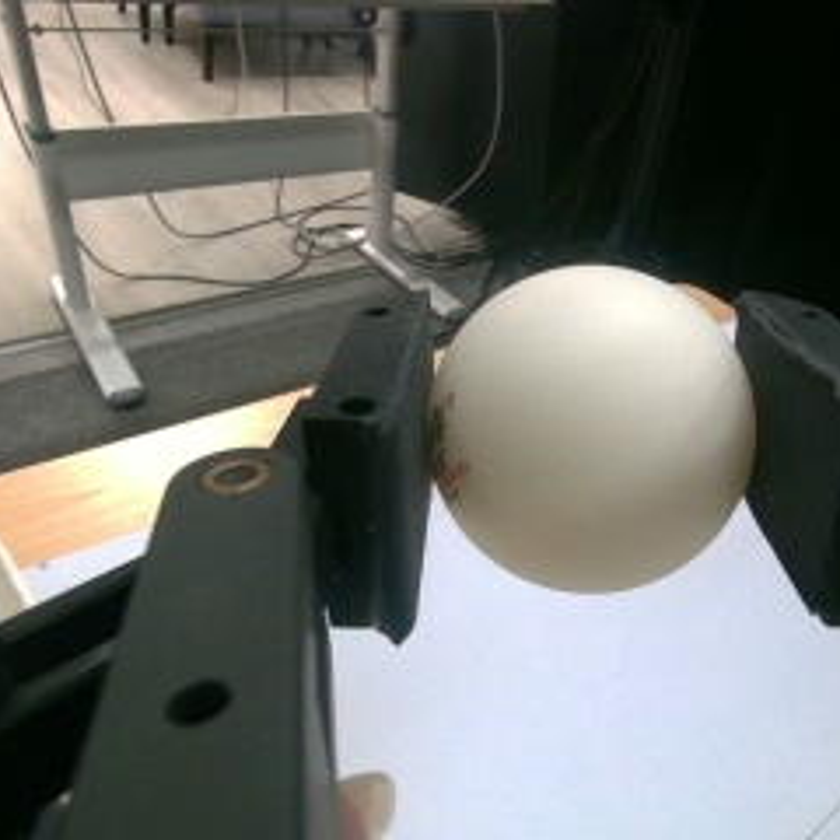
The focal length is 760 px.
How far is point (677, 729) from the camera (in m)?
0.339
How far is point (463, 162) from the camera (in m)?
2.100
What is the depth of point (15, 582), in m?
0.176
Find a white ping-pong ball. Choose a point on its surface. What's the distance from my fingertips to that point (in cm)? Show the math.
Where the fingertips would meet: at (568, 387), depth: about 10.8 cm
White ping-pong ball: at (593, 418), depth: about 9.5 cm
Forward = object depth - fingertip depth = 9.5 - 10.8 = -1.3 cm
Right of the fingertips: about 0.3 cm
Down from the fingertips: about 0.4 cm
Distance = sqrt(forward^2 + right^2 + down^2) = sqrt((-1.3)^2 + 0.3^2 + 0.4^2) = 1.4 cm
